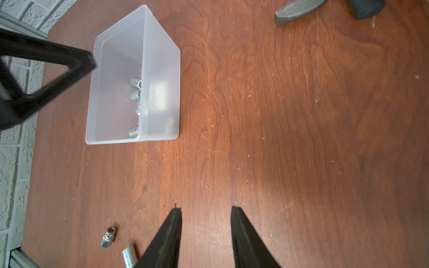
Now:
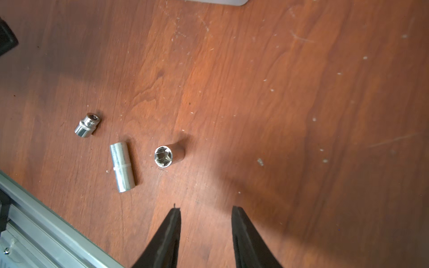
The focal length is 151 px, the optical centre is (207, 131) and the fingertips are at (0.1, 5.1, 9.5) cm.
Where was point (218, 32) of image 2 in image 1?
[169, 155]
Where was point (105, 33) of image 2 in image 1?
[111, 168]
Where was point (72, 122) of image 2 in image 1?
[100, 234]
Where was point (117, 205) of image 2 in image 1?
out of view
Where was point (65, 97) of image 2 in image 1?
[95, 216]
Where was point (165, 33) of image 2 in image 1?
[142, 161]
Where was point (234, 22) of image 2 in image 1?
[176, 148]
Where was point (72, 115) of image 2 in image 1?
[99, 229]
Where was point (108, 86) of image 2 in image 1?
[118, 203]
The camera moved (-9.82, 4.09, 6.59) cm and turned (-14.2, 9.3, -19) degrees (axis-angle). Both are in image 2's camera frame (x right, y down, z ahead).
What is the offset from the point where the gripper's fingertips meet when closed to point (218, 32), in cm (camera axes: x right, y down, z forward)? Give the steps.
Match in image 1: (169, 155)
Lens distortion: small
Corrected for the turn = (169, 155) rotated by (14.2, -9.3, 19) degrees = (142, 99)
Shift in x = 142 − 218 = -76 px
Pixels from centre = 142 − 207 = -65 px
Depth = (focal length × move right − pixels from centre × move ahead) ÷ shift = (151 × (-9.82) − (-65) × 6.59) ÷ (-76) = (-1482.82 − (-428.35)) ÷ (-76) = -1054.47 ÷ (-76) = 13.9 cm
Right of the camera ≈ 1.1 cm
Down from the camera ≈ -8.6 cm
From the fingertips = (right, down, depth) − fingertips = (1.1, -8.6, 13.9) − (0.1, 5.1, 9.5) = (1.0, -13.7, 4.4) cm
Is that point where the fingertips would close? no
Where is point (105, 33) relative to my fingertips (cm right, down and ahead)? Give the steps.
Match in image 1: (111, 168)
Lens distortion: small, but non-square pixels can throw off triangulation
Estimated depth ≈ 18.5 cm
Right of the camera ≈ -12.6 cm
Down from the camera ≈ -11.3 cm
From the fingertips = (right, down, depth) − fingertips = (-12.6, -11.3, 18.5) − (0.1, 5.1, 9.5) = (-12.7, -16.4, 9.0) cm
Is that point where the fingertips would close? no
